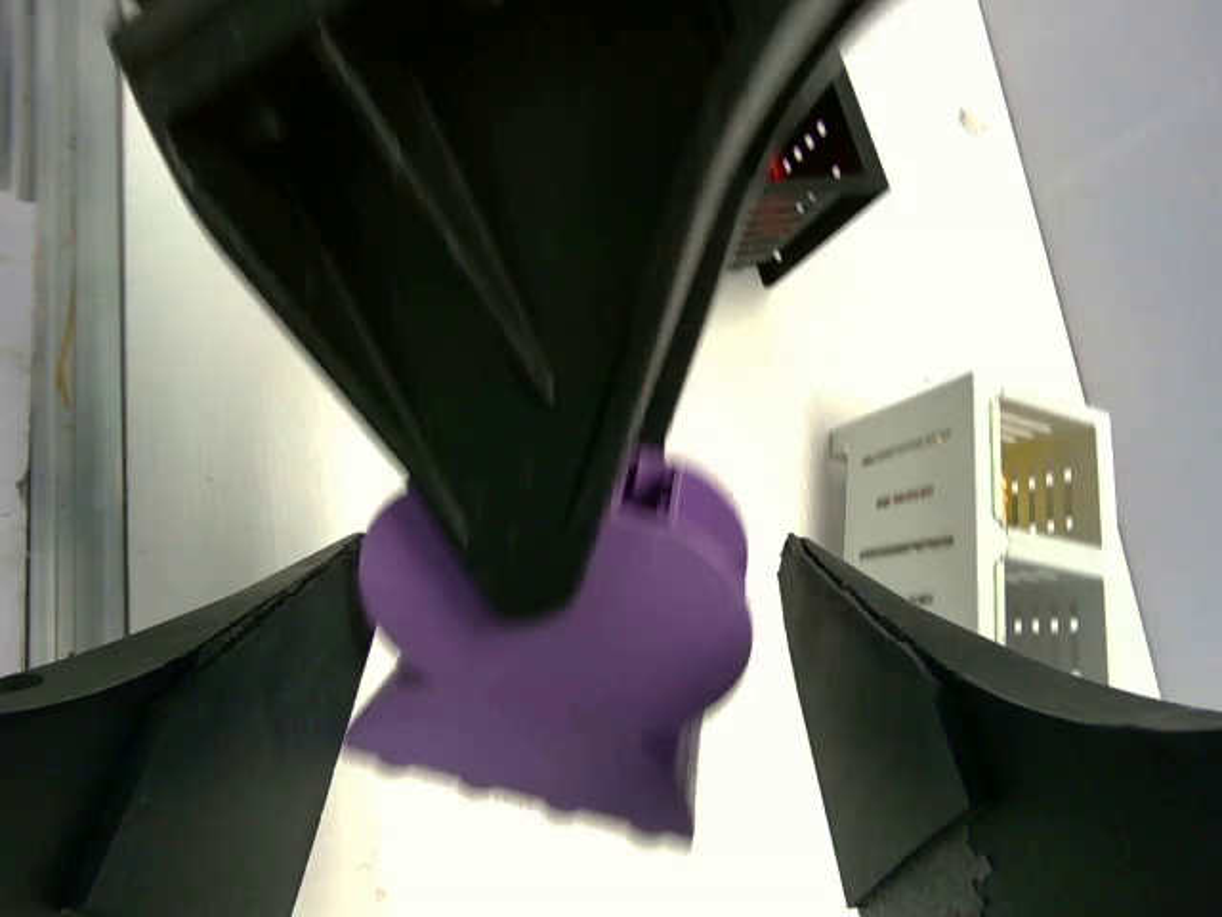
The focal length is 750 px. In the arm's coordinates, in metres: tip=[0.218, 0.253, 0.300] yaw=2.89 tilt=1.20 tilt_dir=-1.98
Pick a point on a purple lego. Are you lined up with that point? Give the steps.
Purple lego: at (575, 707)
Going straight down, the gripper lands at: (580, 552)
Error right in the image: about -0.007 m
Error up in the image: about -0.029 m
Image right, in the arm's axes = (cos(yaw), sin(yaw)) = (cos(2.89), sin(2.89)) = (-0.969, 0.249)
Image up, in the arm's axes = (-sin(yaw), cos(yaw)) = (-0.249, -0.969)
Move = error right * image right + error up * image up = -0.007 * (-0.969, 0.249) + (-0.029) * (-0.249, -0.969) = (0.014, 0.026) m
Target = tip + move = (0.218, 0.253) + (0.014, 0.026) = (0.232, 0.279) m
Distance to move = sqrt(0.014^2 + 0.026^2) = 0.030 m
Lined up (within 0.02 m)? 0.030 >= 0.02, so no
